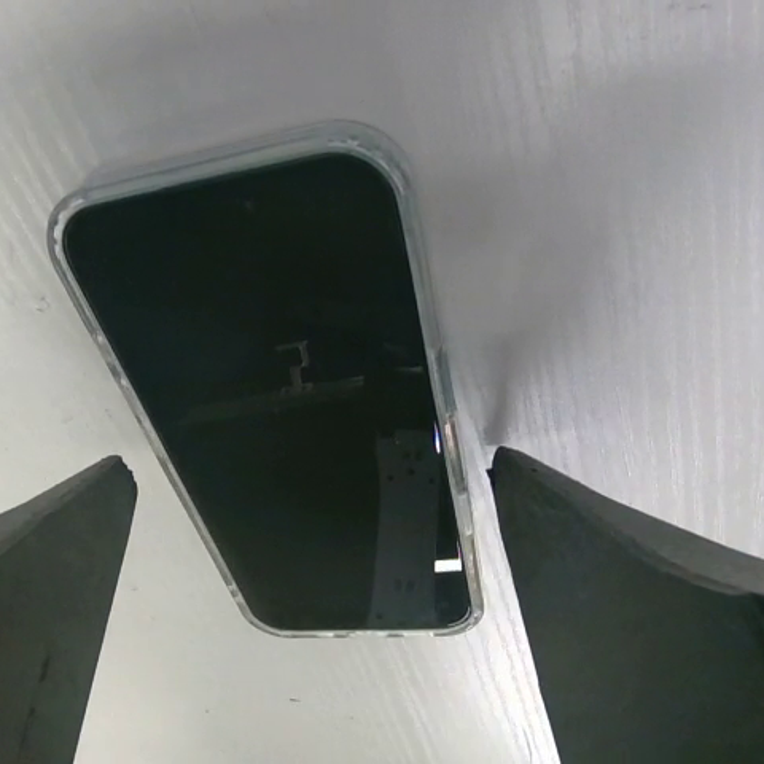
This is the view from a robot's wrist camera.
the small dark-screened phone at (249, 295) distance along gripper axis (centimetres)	2
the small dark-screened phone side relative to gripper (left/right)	left
